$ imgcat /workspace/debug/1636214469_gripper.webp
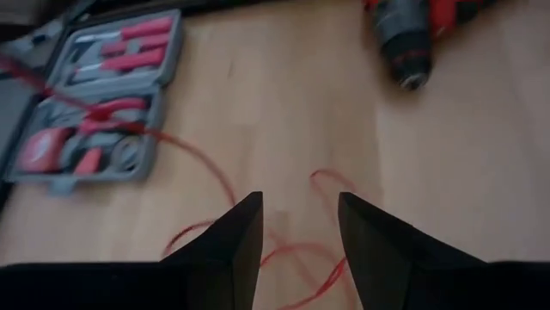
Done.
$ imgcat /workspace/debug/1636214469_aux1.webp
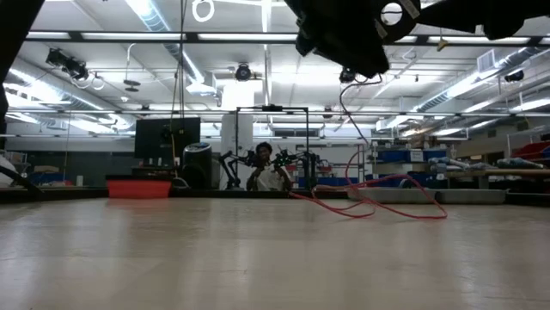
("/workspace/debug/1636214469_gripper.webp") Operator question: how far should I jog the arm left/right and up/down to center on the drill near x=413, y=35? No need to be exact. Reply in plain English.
0.12 m right and 0.07 m up to line up with the drill near x=413, y=35.
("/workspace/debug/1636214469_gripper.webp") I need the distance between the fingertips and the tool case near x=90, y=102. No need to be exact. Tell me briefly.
About 0.38 m straight-line.
